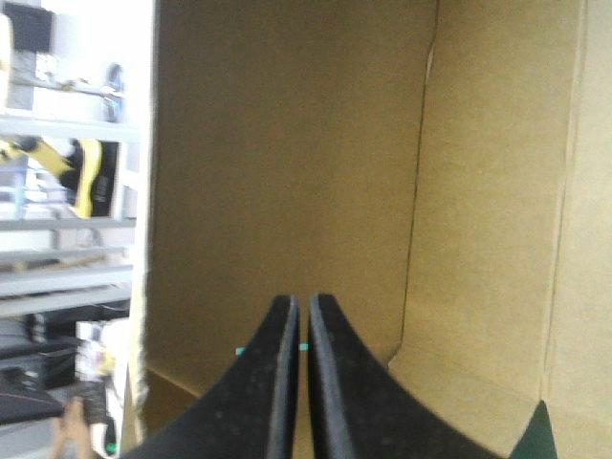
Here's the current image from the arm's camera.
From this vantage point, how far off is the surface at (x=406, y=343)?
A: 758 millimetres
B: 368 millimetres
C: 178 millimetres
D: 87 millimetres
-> B
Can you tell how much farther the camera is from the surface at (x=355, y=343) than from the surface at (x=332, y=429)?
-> 24 millimetres
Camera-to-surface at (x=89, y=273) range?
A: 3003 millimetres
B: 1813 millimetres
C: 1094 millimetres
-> B
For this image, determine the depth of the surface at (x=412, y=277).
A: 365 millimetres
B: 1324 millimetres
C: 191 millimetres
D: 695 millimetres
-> A
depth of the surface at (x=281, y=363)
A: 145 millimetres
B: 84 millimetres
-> B
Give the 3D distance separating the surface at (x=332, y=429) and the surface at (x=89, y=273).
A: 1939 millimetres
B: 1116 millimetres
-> A
